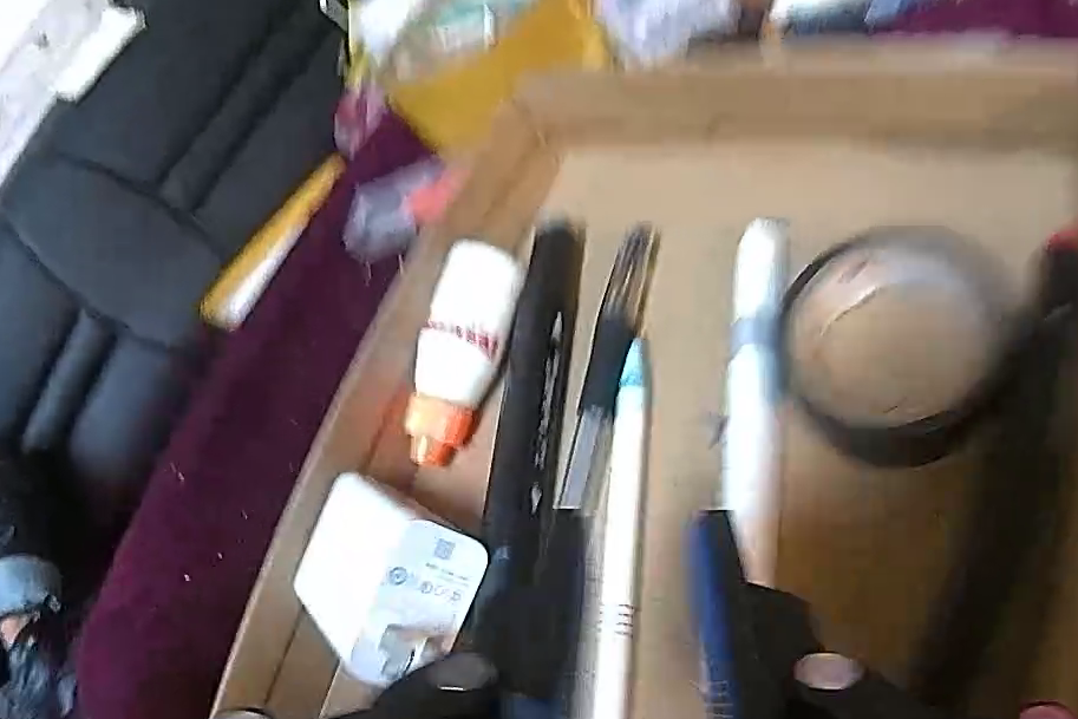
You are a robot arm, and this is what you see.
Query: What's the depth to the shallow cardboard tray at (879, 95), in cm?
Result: That's 19.2 centimeters.
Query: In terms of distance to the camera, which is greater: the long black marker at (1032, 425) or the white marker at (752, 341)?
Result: The white marker is the farther one.
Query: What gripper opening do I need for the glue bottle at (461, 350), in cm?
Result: 2.7 centimeters or so.
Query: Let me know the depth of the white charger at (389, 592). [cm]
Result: Somewhere near 17.2 centimeters.
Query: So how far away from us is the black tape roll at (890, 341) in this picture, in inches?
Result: Around 6.8 inches.
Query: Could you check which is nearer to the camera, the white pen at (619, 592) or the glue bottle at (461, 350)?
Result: The white pen is nearer.
